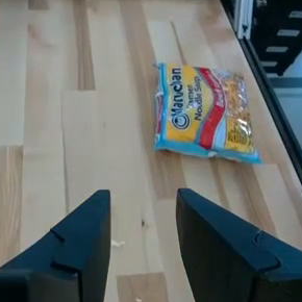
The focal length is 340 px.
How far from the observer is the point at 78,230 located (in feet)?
0.242

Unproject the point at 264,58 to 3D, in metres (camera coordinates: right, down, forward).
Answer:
(0.239, -0.196, 0.746)

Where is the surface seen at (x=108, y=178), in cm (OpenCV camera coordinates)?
(-4.7, 3.0, 36.6)

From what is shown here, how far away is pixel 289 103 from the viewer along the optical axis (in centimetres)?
170.2

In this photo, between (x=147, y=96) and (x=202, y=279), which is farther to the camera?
(x=147, y=96)

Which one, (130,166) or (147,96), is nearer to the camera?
(130,166)

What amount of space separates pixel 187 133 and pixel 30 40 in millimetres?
255

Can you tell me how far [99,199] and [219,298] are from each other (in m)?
0.040

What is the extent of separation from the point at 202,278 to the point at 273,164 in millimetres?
368

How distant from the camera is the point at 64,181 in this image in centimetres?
35.1

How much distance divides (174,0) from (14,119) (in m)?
0.346

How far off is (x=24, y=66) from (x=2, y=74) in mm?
31

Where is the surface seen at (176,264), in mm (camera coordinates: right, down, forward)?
(24, 111, 334)

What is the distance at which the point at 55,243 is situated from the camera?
0.221 feet

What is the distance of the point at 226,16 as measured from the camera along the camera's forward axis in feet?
1.883

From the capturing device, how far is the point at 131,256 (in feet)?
1.075

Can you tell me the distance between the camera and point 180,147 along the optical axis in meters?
0.378

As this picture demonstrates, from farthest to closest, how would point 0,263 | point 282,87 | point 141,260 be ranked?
point 282,87
point 141,260
point 0,263

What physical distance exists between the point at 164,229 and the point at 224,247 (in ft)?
0.936

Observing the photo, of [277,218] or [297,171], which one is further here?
[297,171]

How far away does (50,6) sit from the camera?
49.4 cm

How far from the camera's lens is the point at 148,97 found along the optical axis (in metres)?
0.441

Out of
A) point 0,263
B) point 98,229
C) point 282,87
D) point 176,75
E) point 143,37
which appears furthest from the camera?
point 282,87
